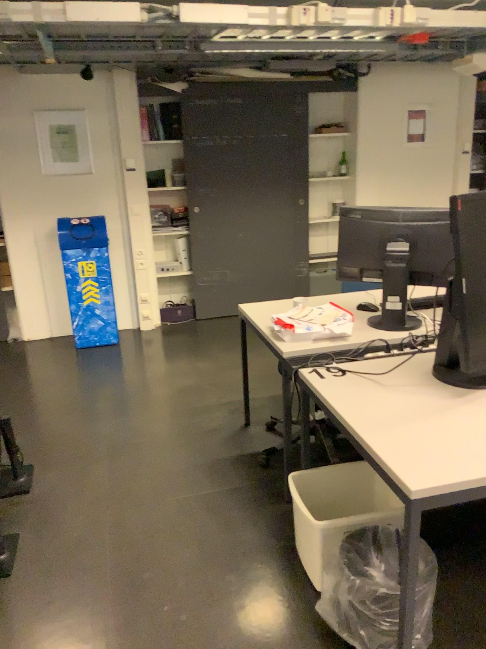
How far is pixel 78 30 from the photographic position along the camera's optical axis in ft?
9.08

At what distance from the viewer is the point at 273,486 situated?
100 inches

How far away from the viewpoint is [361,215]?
97.0 inches

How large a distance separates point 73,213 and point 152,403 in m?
2.08

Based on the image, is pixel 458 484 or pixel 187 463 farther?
pixel 187 463

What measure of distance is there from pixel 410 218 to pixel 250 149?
9.26 feet

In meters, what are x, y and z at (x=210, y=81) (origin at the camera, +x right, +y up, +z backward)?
(-0.28, 2.05, -4.66)

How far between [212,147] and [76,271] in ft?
5.37

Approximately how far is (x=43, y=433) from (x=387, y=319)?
2066mm

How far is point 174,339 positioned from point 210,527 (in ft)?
8.36

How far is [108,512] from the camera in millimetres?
2410

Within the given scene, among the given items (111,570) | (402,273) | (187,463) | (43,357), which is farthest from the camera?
(43,357)

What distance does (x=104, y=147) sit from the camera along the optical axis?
4.55m

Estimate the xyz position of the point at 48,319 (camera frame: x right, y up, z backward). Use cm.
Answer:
(-174, -2, -482)

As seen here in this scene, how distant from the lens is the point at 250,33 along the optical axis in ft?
9.60

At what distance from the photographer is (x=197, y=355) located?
14.1ft

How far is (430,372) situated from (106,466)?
5.62 feet

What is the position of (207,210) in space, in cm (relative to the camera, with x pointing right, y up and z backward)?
(-32, 98, -493)

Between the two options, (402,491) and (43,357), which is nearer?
(402,491)

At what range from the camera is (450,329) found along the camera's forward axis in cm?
178

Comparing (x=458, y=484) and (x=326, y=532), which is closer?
(x=458, y=484)

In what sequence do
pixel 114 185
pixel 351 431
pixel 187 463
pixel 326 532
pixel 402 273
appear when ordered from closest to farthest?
1. pixel 351 431
2. pixel 326 532
3. pixel 402 273
4. pixel 187 463
5. pixel 114 185

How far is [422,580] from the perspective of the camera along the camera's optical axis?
158 cm
